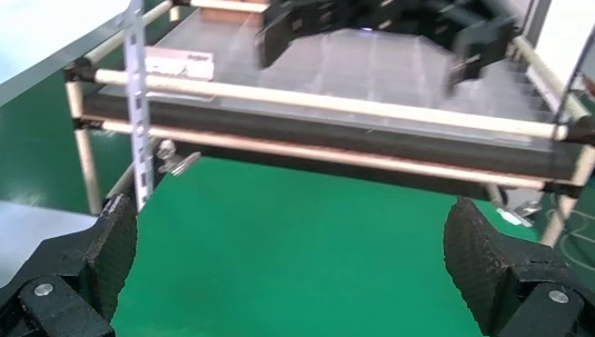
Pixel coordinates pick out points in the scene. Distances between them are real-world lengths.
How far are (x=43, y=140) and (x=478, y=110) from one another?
212.0 centimetres

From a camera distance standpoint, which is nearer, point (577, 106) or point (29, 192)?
point (577, 106)

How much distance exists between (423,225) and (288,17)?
0.516m

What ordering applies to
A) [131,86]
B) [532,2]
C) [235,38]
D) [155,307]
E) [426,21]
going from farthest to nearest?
[532,2]
[235,38]
[131,86]
[155,307]
[426,21]

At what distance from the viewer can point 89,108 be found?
104.9cm

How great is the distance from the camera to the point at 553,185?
37.95 inches

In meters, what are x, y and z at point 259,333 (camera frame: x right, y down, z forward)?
(-0.043, 0.187, 0.540)

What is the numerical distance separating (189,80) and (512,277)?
3.229 ft

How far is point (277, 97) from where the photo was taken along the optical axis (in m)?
0.968

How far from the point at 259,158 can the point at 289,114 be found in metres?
0.115

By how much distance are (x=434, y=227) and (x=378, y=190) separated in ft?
0.368

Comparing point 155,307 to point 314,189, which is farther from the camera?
point 314,189

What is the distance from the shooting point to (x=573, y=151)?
937mm

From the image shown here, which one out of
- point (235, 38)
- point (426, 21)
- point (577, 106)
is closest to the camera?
point (426, 21)

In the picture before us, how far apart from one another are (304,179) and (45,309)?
0.712 m

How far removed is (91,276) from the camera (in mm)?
115

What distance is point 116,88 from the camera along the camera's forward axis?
1.072 metres

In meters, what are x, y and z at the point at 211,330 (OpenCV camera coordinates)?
(-0.097, 0.183, 0.534)

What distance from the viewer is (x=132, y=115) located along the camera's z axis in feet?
2.339

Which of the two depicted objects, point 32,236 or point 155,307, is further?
point 32,236

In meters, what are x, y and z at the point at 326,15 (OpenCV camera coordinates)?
(0.018, -0.097, 0.311)

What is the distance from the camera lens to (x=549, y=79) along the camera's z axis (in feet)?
3.847

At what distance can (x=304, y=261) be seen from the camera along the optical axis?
0.644 m
